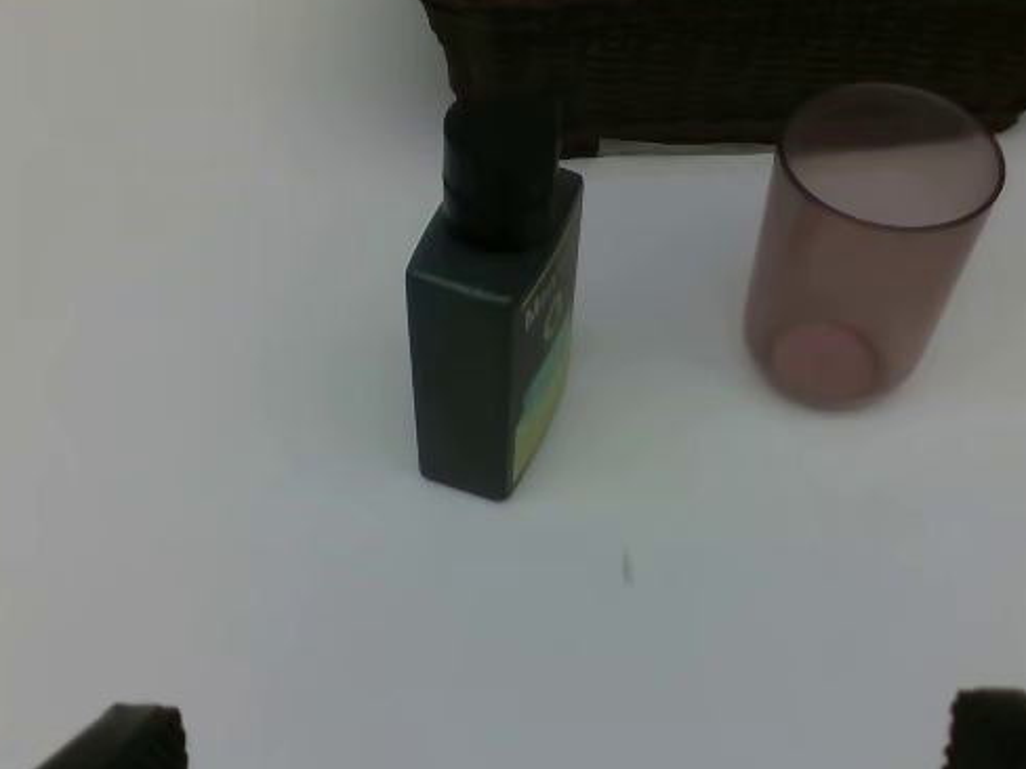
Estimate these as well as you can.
- The length of the mauve cup is what in m? Answer in JSON.
- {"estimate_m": 0.109}
- How far are the mauve cup at [886, 173] and the bottle at [493, 261] from each other in m? Answer in JSON.
- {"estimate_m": 0.147}
- For my lab report, what is the width of the mauve cup in m? Answer in JSON.
- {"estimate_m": 0.062}
- Now determine: the bottle or the mauve cup, which is farther from the camera? Answer in JSON.
- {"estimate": "mauve cup"}
